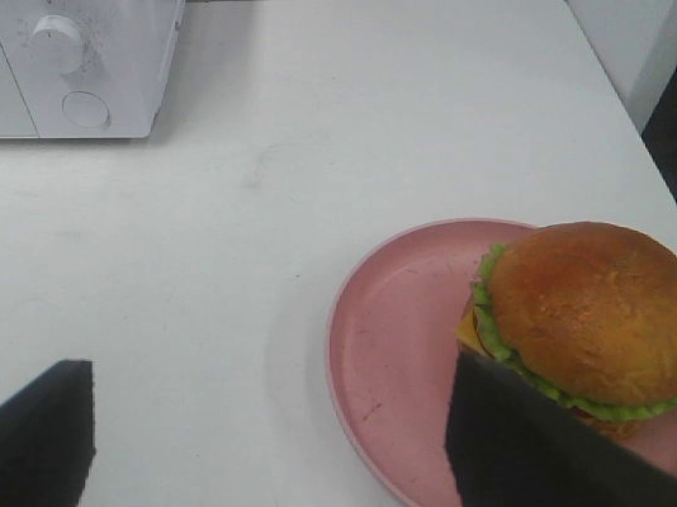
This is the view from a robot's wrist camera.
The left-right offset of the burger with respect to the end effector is 155 mm right.
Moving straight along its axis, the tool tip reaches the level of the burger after 172 mm.
